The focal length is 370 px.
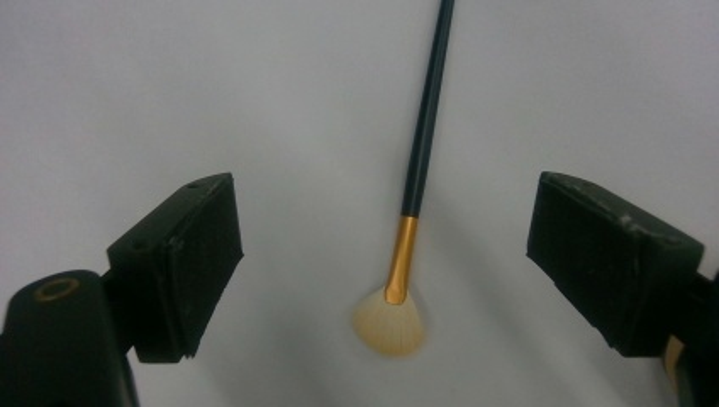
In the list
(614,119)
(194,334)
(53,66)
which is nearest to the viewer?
(194,334)

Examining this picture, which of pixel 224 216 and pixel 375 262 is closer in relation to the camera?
pixel 224 216

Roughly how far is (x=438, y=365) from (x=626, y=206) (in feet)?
0.338

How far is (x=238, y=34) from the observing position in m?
0.164

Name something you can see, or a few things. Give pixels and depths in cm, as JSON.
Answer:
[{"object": "fan brush", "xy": [412, 182], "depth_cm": 15.0}]

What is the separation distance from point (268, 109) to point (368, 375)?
122mm

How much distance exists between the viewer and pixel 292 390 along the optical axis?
0.512 ft

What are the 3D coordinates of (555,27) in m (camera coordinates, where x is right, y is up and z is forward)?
(0.082, 0.074, 0.153)

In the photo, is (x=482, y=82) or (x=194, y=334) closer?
(x=194, y=334)

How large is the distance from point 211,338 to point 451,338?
10.3 centimetres

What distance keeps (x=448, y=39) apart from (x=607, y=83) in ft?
0.223

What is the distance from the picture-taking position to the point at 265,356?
6.20 inches

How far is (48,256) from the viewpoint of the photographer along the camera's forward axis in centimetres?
16.8

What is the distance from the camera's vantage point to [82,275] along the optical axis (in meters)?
0.066

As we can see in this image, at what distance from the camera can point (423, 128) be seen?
0.152 meters

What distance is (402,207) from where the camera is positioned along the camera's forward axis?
0.500 ft

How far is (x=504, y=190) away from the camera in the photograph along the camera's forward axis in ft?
0.500

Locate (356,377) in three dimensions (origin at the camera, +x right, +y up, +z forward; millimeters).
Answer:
(-1, -73, 154)
